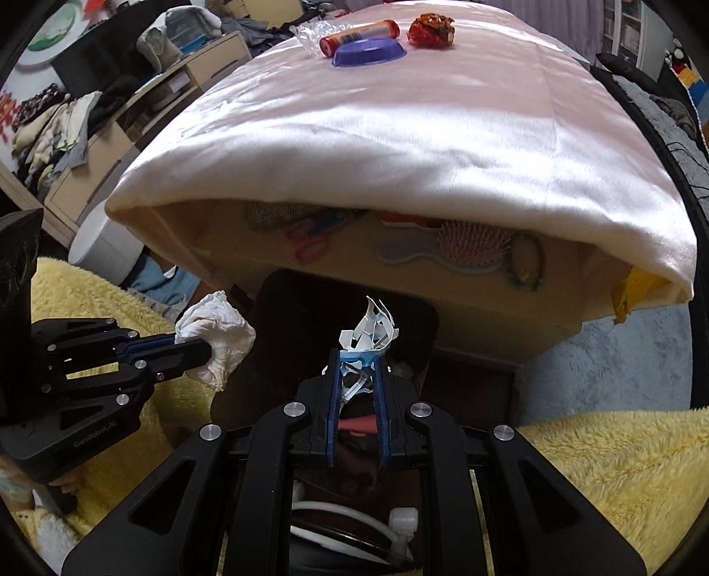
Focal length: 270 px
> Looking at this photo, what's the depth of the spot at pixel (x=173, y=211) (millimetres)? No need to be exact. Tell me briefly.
309 mm, roughly.
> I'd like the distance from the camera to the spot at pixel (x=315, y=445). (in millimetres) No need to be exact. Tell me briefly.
About 65 mm.
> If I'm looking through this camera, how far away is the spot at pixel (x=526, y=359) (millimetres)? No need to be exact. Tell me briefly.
Its depth is about 326 mm.
